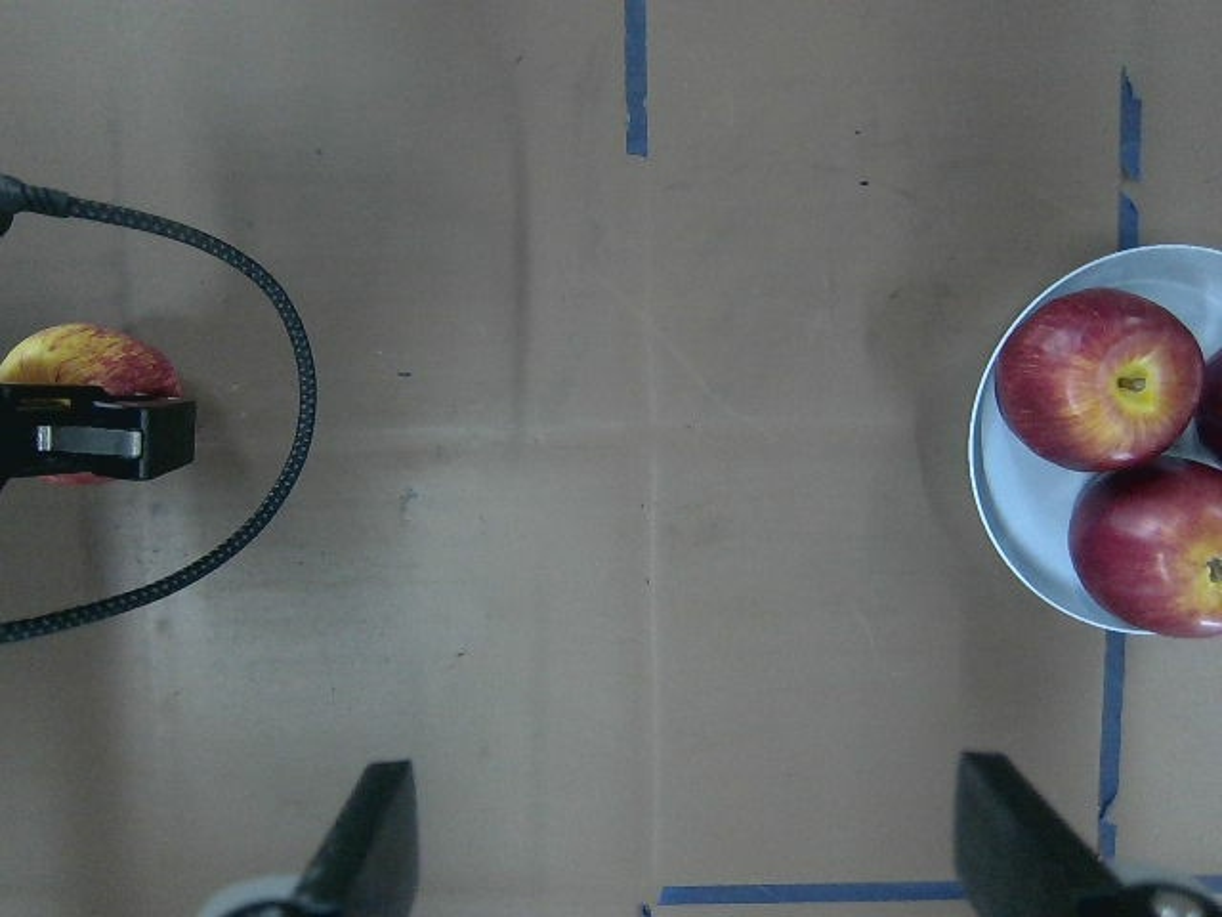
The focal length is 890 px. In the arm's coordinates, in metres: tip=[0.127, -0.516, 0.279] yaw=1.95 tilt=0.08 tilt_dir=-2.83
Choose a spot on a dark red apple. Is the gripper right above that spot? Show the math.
Dark red apple: pixel (1100, 373)
Spot straight below the gripper: (642, 564)
Offset right in the picture ≈ 0.188 m
Offset up in the picture ≈ 0.085 m
Picture right, in the arm's axes = (cos(yaw), sin(yaw)) = (cos(1.95), sin(1.95)) = (-0.370, 0.929)
Picture up, in the arm's axes = (-sin(yaw), cos(yaw)) = (-0.929, -0.370)
Move = offset right × picture right + offset up × picture up = 0.188 × (-0.370, 0.929) + 0.085 × (-0.929, -0.370) = (-0.149, 0.143) m
New position = tip + move = (0.127, -0.516) + (-0.149, 0.143) = (-0.022, -0.373) m
Distance to move = √((-0.149)² + 0.143²) = 0.207 m
Lined up (within 0.02 m)? 0.207 ≥ 0.02, so no
